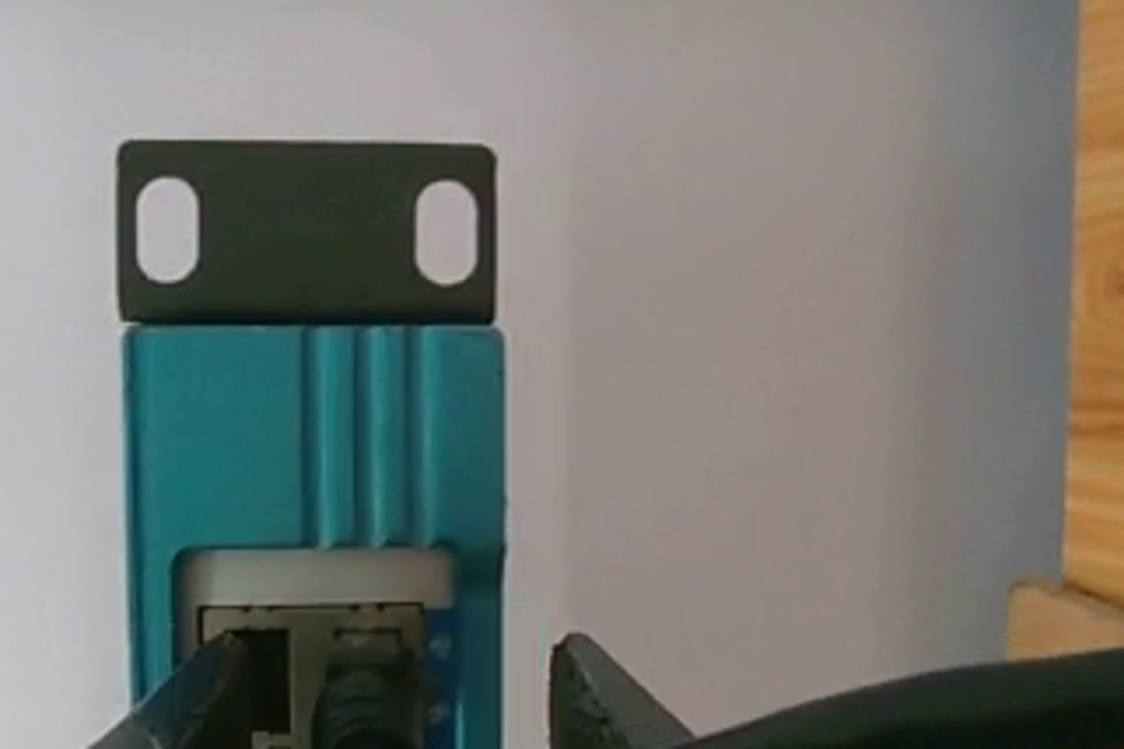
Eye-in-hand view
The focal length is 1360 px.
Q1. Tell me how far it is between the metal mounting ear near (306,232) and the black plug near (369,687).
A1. Roughly 51 millimeters.

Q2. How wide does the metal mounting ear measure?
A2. Maybe 20 millimeters.

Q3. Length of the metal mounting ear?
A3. Somewhere around 42 millimeters.

